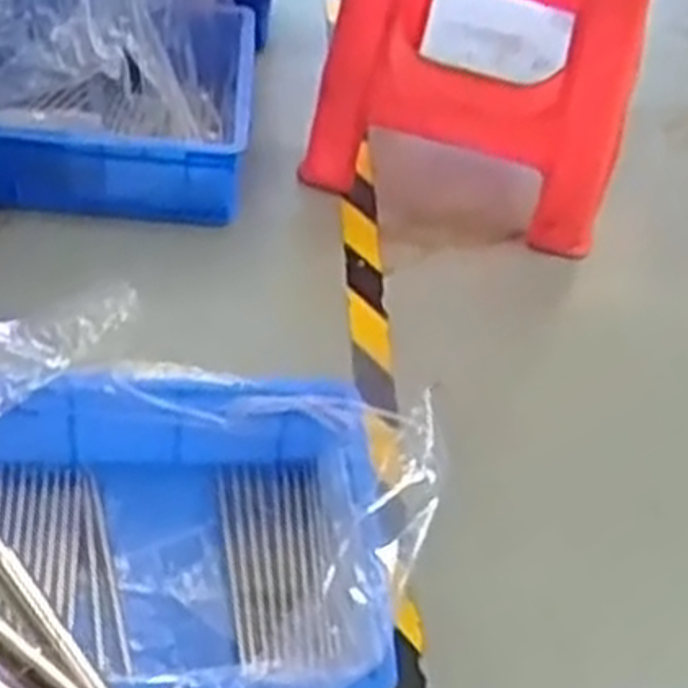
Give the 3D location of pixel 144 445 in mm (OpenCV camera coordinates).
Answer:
(-180, 92, 1080)

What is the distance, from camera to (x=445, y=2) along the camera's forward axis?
1811mm

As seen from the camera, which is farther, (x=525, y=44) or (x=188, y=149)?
(x=525, y=44)

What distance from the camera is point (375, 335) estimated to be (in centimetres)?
128.8

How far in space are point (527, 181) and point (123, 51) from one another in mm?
500

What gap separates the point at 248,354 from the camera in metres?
1.597

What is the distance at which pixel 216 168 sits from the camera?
1348 millimetres

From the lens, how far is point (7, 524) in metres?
1.034

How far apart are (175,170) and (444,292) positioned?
15.62 inches

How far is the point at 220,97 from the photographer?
5.204 feet

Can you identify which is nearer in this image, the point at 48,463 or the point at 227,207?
the point at 48,463

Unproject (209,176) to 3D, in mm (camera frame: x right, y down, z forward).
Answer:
(-152, -188, 1351)

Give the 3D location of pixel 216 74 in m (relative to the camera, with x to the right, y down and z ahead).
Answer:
(-0.171, -0.361, 1.604)

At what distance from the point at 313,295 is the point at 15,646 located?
4.211 feet

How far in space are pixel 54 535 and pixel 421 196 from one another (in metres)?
0.681

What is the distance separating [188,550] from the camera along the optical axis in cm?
104.5

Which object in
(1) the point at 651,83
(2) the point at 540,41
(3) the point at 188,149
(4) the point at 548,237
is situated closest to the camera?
(3) the point at 188,149

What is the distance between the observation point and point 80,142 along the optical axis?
132.4 cm

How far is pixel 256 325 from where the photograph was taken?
1.587 m

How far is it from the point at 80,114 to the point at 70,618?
661 mm

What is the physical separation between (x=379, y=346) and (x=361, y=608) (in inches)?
17.35

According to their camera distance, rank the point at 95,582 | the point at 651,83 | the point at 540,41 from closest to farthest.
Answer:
1. the point at 95,582
2. the point at 540,41
3. the point at 651,83
